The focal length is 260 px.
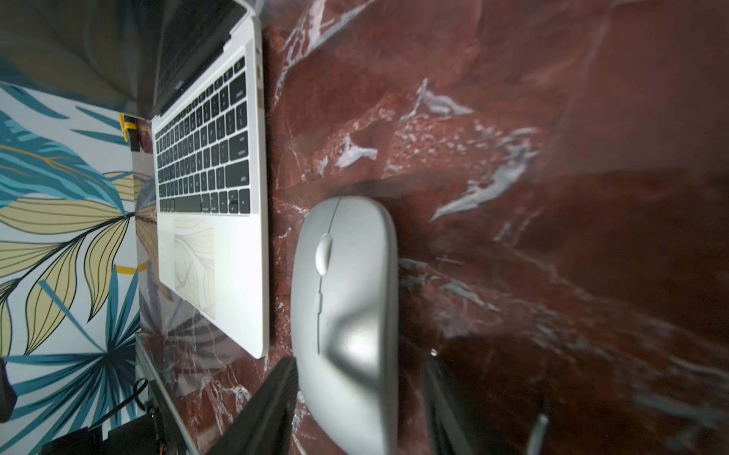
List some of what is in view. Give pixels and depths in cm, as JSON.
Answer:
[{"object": "silver mouse", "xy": [346, 276], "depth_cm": 10.0}]

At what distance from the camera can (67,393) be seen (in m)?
0.537

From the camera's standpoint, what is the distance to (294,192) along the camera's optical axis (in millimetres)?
158

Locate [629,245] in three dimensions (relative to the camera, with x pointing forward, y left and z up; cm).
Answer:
(6.4, -6.8, -0.5)

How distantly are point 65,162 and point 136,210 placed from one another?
0.163m

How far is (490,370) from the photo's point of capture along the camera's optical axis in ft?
0.284

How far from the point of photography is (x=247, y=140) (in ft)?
0.576

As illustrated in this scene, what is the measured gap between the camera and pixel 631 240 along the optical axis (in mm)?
63

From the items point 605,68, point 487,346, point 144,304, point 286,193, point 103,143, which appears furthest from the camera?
point 103,143

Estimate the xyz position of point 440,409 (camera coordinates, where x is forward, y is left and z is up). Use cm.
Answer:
(7.6, -2.4, -5.2)

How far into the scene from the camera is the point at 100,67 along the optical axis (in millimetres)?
231

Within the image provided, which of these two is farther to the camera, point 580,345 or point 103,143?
point 103,143

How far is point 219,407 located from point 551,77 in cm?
34.9

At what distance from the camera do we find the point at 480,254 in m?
0.087

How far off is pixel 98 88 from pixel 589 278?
0.419 m

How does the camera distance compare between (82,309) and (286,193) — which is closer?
(286,193)

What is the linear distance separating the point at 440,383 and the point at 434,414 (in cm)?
1.4

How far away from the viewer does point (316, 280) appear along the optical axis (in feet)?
0.355
